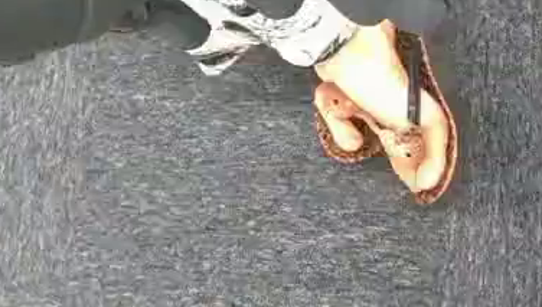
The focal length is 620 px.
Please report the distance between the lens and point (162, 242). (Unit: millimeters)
I'd estimate 789 mm.
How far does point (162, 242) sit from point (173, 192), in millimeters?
Around 66 mm, point to point.
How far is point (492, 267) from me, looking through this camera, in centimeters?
Approximately 61.7 cm.
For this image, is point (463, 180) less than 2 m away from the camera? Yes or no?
Yes.
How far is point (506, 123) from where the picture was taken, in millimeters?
Point (506, 123) sits about 643 mm away.
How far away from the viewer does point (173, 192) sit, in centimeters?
79.9 cm from the camera.
